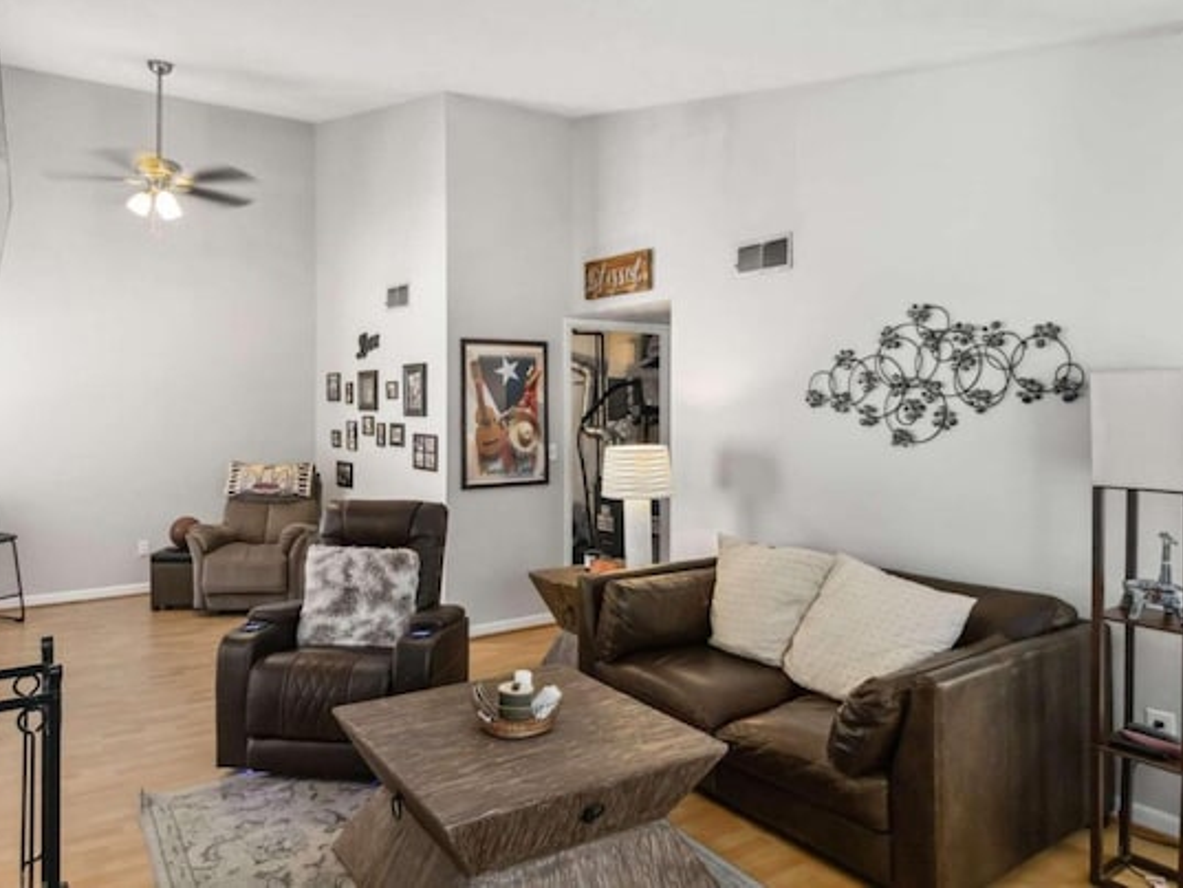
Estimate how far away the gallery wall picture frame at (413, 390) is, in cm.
552.7
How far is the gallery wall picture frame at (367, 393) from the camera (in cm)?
611.7
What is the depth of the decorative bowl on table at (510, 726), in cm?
244.6
